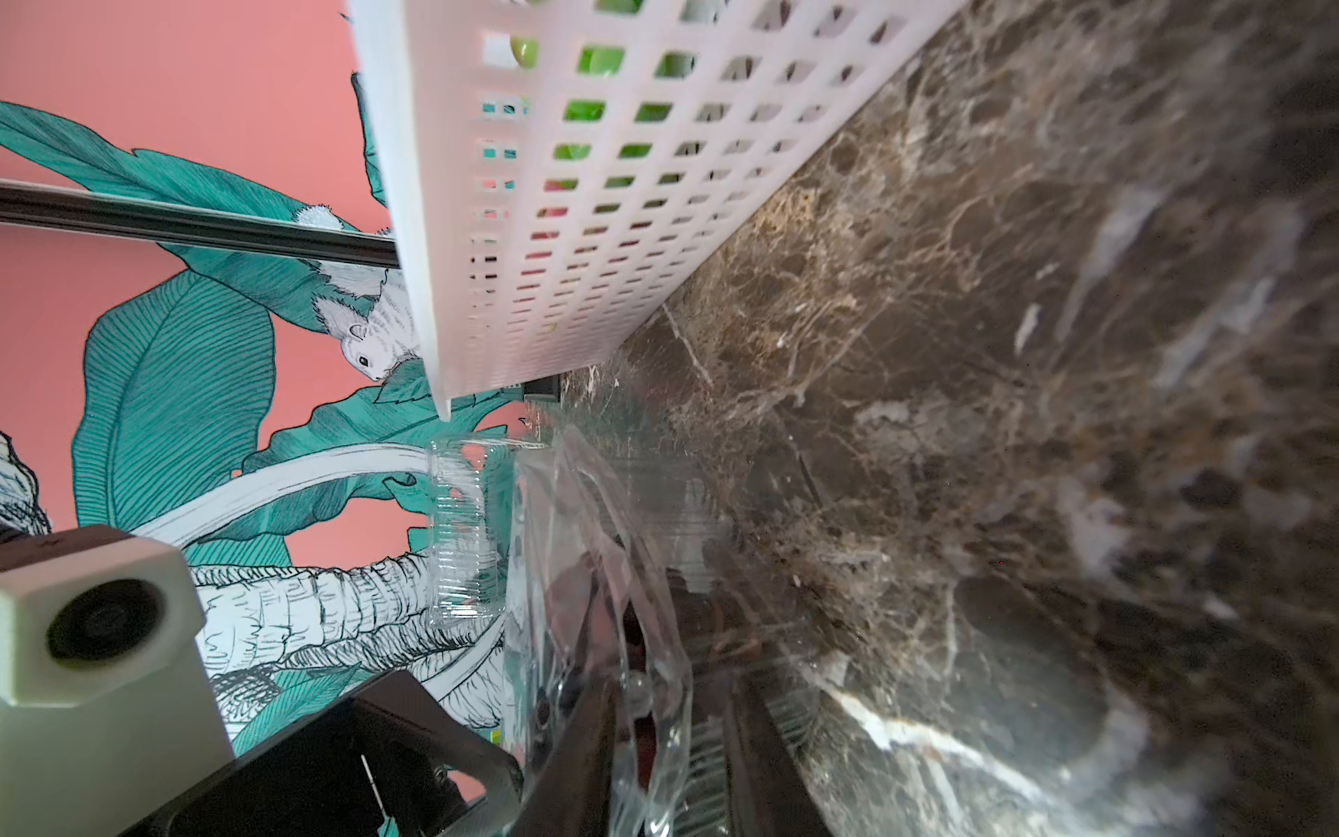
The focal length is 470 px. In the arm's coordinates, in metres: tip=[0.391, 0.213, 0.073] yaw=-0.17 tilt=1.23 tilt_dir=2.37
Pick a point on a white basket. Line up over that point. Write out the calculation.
White basket: pixel (537, 274)
Where the gripper would land: (881, 658)
Gap right in the image ≈ -0.051 m
Gap up in the image ≈ 0.100 m
Image right, in the arm's axes = (cos(yaw), sin(yaw)) = (cos(-0.17), sin(-0.17)) = (0.986, -0.169)
Image up, in the arm's axes = (-sin(yaw), cos(yaw)) = (0.169, 0.986)
Move = gap right × image right + gap up × image up = -0.051 × (0.986, -0.169) + 0.100 × (0.169, 0.986) = (-0.033, 0.107) m
New position = tip + move = (0.391, 0.213) + (-0.033, 0.107) = (0.358, 0.320) m
Length of the move = √((-0.033)² + 0.107²) = 0.112 m
Already lined up (within 0.02 m)? 0.112 ≥ 0.02, so no
